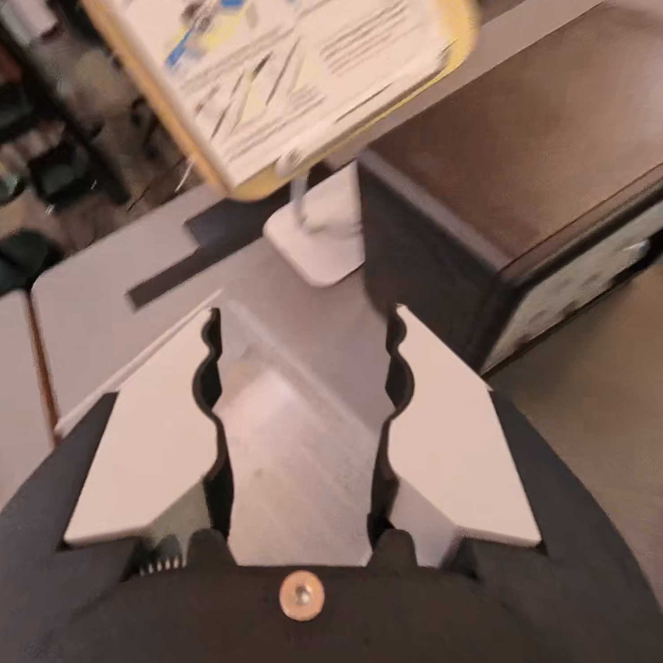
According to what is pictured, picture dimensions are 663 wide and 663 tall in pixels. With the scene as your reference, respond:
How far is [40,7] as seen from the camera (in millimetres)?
2742

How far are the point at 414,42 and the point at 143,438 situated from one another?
462mm

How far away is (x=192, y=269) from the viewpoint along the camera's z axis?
1.757 feet

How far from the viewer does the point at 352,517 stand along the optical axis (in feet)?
1.149

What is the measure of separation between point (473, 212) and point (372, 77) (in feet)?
0.761

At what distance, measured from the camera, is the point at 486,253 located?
224 millimetres

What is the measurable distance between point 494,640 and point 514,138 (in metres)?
0.294

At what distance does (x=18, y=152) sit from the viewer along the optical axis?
81.68 inches

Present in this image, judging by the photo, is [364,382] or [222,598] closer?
[222,598]

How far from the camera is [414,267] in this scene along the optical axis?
0.995ft

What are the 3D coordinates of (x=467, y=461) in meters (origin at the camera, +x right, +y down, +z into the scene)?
(0.027, 0.026, 0.074)

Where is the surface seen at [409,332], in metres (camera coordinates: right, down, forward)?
(0.024, 0.001, 0.116)

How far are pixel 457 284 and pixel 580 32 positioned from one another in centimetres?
23.1

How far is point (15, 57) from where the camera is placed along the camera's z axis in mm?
1329

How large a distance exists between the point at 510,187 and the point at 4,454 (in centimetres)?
61.2

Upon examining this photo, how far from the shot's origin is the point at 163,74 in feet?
1.032

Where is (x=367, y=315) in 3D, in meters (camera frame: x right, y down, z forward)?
(0.043, -0.019, 0.458)

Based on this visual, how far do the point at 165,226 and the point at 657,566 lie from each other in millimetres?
713

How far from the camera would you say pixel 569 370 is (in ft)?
1.296
